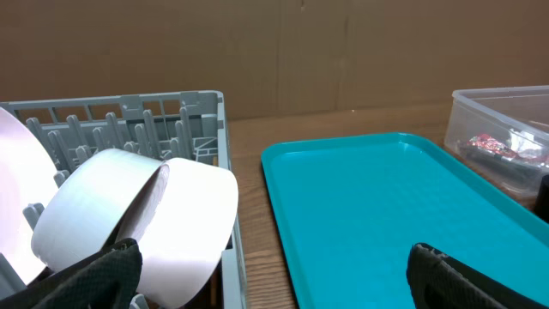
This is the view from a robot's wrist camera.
After a 10 centimetres push forward along its pointing axis, is the end effector still shy of the teal tray at 374,193? (yes/no)
Yes.
Which way to the teal tray at 374,193 from the tool tip, left or right?
Right.
